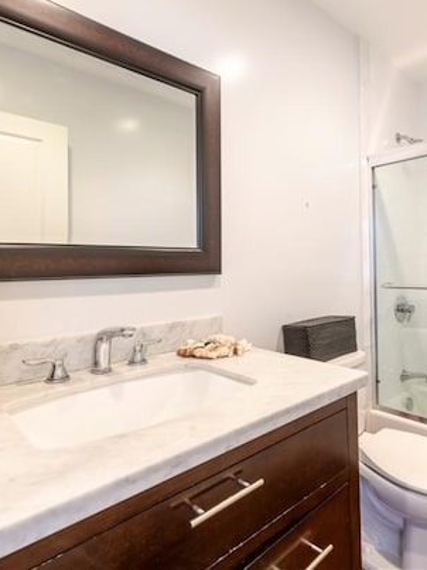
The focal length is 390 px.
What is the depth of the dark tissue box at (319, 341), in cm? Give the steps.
Endpoints: (282, 343), (357, 337)
Actual size: about 29.4 cm
Size in the image = sqrt((357 - 282)^2 + (343 - 337)^2) = 75 px
Depth = focal length * actual size / size in the image = 390 * 29.4 / 75 = 152.9 cm
